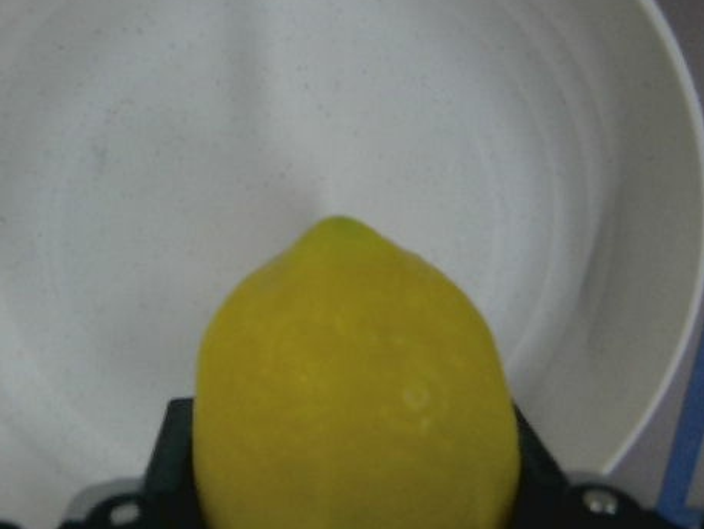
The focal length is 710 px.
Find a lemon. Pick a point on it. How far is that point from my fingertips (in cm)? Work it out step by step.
Where the fingertips would meet: at (338, 432), depth ≈ 16.0 cm
Lemon: at (355, 414), depth ≈ 10.8 cm
Forward = object depth - fingertip depth = 10.8 - 16.0 = -5.2 cm
Right of the fingertips ≈ -0.1 cm
Down from the fingertips ≈ -2.2 cm
Total distance = √(forward² + right² + down²) = √((-5.2)² + (-0.1)² + (-2.2)²) = 5.6 cm
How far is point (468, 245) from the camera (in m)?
0.19
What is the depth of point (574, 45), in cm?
16.8
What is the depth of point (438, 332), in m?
0.12
